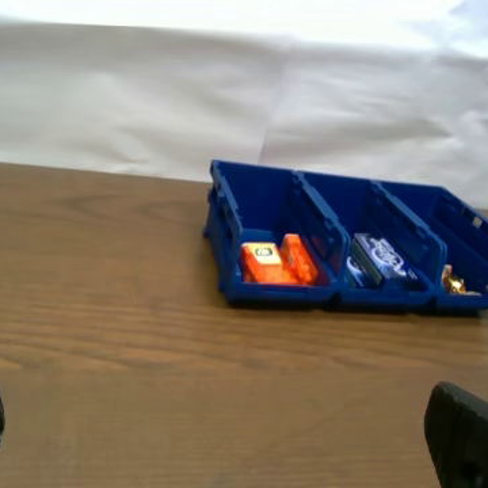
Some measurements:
lateral correction for the blue three-compartment tray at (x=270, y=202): Right
